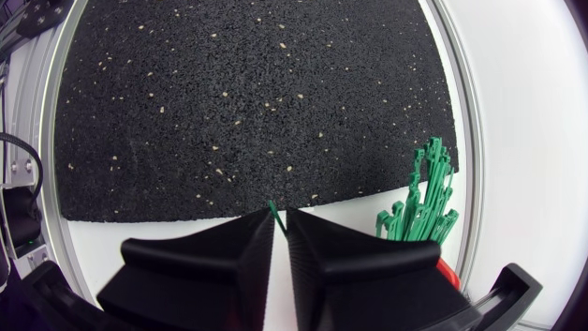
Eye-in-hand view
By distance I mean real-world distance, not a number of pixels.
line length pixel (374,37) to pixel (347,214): 9.3 inches
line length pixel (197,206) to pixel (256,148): 2.9 inches
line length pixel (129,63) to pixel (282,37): 6.3 inches
